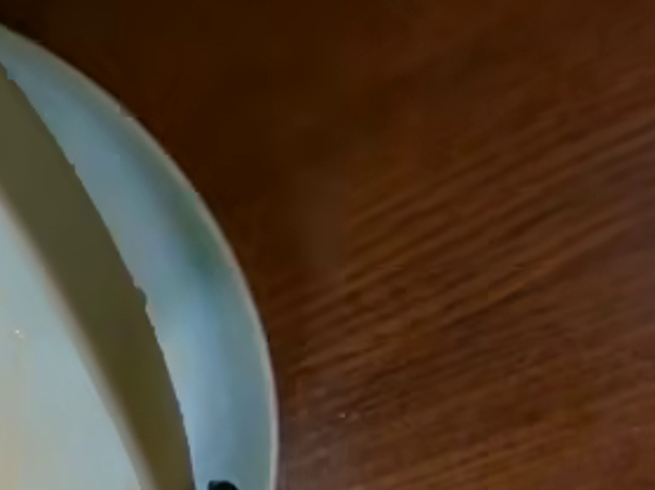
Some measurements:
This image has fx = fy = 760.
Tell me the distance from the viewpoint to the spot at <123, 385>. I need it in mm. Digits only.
73
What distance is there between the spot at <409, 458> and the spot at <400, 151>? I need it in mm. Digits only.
71
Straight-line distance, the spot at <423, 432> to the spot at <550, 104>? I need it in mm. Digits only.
76
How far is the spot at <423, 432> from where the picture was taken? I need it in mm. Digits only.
179
